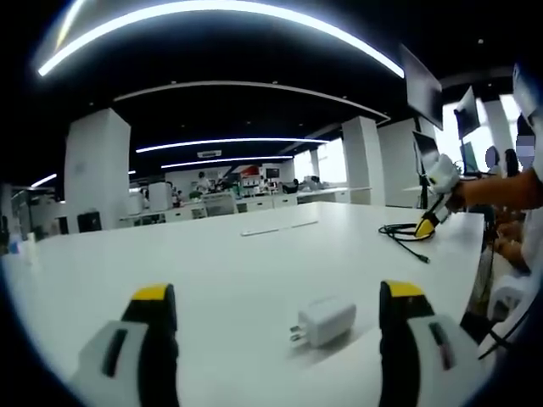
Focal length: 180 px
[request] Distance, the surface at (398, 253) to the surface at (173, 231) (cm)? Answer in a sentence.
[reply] The Euclidean distance from the surface at (398, 253) to the surface at (173, 231) measures 87.3 cm.
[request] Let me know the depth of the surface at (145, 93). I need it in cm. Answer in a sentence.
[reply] Seen from the camera, the surface at (145, 93) lies at a depth of 200.5 cm.
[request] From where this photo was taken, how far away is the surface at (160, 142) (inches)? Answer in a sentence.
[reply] The surface at (160, 142) appears at a camera distance of 162.0 in.
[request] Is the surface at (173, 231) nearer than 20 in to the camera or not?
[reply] No.
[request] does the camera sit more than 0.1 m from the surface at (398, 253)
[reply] Yes.
